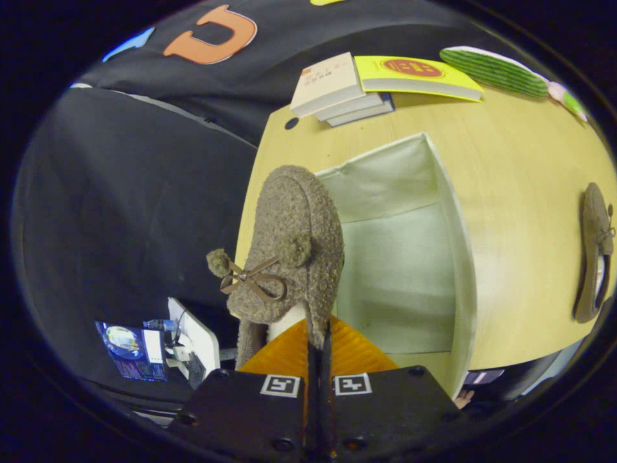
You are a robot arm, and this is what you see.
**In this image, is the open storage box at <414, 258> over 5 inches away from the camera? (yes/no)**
yes

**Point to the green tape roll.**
This image doesn't seem to have a green tape roll in it.

